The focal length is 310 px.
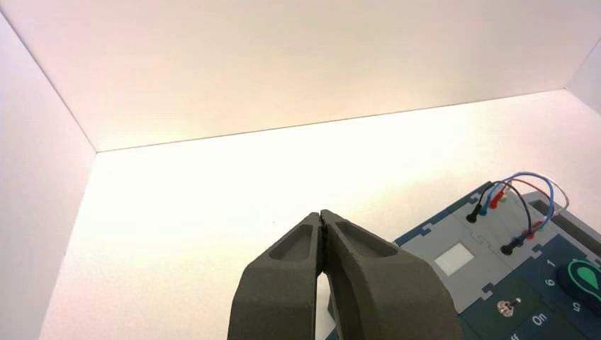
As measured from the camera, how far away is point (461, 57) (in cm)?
63.1

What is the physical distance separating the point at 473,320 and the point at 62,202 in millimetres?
602

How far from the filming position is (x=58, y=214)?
1.549 ft

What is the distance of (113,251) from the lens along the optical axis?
471 mm

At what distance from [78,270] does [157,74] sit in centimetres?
33.4

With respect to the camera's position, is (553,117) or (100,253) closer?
(100,253)

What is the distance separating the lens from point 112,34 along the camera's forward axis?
0.467 meters

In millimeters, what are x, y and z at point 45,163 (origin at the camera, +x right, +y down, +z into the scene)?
(-387, -13, 463)

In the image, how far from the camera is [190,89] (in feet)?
1.839

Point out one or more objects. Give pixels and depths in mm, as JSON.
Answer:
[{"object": "top switch", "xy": [505, 308], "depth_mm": 348}]

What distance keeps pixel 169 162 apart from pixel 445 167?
0.528 meters

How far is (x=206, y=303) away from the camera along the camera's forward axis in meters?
0.421

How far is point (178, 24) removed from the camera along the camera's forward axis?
1.559ft

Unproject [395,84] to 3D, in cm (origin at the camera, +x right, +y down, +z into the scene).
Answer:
(20.1, -18.6, 64.6)

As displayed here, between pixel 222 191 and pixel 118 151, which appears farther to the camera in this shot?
pixel 118 151

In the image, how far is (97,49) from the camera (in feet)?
1.575

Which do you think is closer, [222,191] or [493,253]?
[493,253]

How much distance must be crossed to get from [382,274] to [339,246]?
0.96 inches
